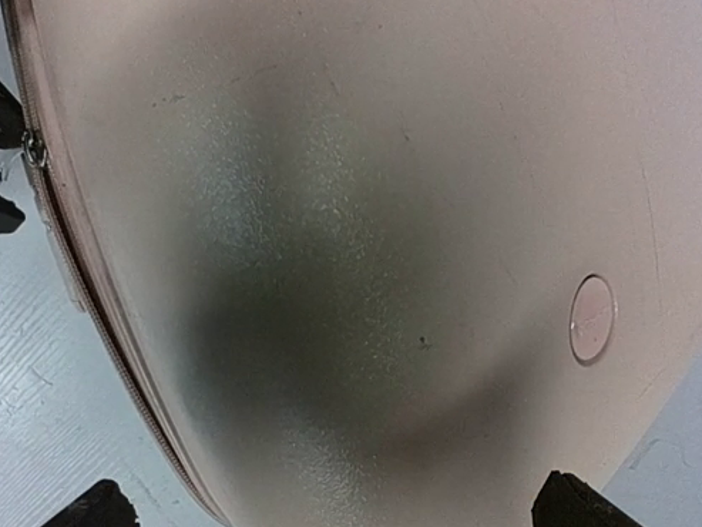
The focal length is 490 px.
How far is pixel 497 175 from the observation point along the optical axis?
0.121m

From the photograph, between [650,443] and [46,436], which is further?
[650,443]

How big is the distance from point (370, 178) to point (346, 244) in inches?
0.60

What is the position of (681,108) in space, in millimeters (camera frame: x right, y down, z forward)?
(154, -72, 185)

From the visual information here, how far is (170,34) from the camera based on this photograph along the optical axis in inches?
3.70

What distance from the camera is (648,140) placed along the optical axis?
163 mm

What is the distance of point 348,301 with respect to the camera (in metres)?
0.106

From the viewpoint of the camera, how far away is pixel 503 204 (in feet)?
0.400

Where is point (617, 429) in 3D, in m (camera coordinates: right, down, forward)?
(0.100, 0.062, 0.158)

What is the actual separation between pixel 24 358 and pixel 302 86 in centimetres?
25.1

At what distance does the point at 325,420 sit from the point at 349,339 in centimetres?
2.0

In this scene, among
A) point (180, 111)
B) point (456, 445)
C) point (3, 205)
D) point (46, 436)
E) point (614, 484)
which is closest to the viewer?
point (180, 111)

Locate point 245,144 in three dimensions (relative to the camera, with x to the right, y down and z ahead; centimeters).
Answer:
(-2.2, -2.4, 9.7)

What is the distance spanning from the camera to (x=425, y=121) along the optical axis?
0.111 metres

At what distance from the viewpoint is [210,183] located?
0.097m

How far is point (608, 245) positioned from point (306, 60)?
0.112m

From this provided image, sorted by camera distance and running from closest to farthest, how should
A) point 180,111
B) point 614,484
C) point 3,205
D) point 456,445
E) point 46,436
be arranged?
point 180,111
point 456,445
point 3,205
point 46,436
point 614,484

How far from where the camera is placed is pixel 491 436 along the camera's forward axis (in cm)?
12.5

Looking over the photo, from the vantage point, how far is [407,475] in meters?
0.116

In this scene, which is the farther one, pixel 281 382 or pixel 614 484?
pixel 614 484

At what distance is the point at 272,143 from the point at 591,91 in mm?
111

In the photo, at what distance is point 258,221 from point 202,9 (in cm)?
4.9

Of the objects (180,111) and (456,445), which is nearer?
(180,111)
